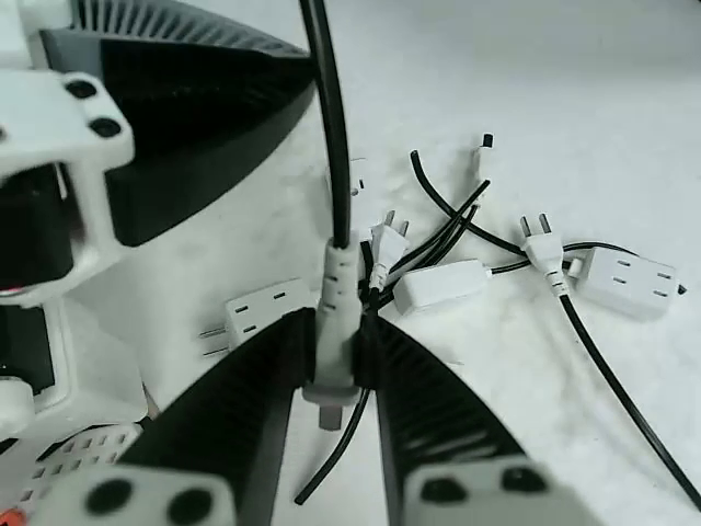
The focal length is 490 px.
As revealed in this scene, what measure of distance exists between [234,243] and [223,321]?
0.052 m

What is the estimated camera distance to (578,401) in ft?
0.891

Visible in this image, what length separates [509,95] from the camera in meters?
0.366

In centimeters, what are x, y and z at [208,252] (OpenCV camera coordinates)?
(-9.5, -0.7, 31.1)

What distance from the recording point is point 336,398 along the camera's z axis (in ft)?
0.421

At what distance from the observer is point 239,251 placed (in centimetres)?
31.1

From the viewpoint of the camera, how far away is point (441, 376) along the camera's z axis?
10.8 centimetres

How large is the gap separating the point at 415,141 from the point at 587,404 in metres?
0.199

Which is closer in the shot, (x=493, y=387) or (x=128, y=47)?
(x=128, y=47)

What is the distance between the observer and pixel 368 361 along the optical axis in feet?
0.400

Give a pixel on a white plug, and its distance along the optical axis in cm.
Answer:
(336, 289), 12.2 cm

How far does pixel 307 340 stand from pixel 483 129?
273 mm

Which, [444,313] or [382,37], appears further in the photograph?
[382,37]

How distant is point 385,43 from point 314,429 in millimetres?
293

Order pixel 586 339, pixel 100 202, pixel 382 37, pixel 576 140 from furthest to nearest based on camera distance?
pixel 382 37 → pixel 576 140 → pixel 586 339 → pixel 100 202

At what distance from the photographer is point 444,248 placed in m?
0.307

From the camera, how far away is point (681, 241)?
313 mm

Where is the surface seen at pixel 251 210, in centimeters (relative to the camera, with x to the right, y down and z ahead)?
(-7.2, -3.4, 32.4)
